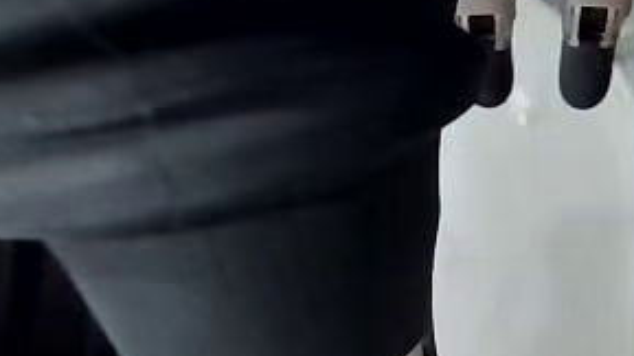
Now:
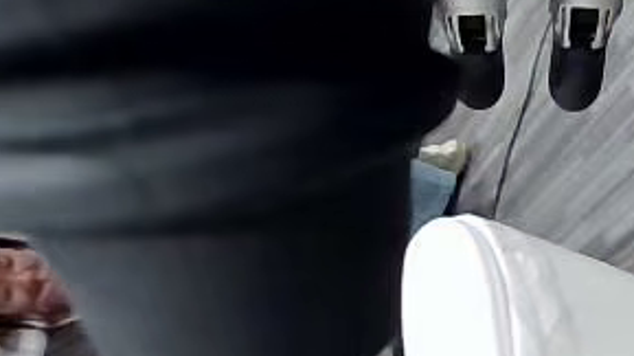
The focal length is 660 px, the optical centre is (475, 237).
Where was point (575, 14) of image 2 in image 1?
on the gripper
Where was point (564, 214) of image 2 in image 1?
out of view
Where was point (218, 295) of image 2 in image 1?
on the gripper
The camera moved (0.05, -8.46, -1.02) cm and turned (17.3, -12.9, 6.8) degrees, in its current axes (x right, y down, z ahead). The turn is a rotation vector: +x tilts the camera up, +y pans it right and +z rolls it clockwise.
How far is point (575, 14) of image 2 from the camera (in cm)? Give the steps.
In image 1: it moves with the camera, so can't triangulate
Estimated depth ≈ 15.1 cm
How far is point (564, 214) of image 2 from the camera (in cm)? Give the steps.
In image 1: out of view, so can't triangulate
Estimated depth ≈ 119.7 cm
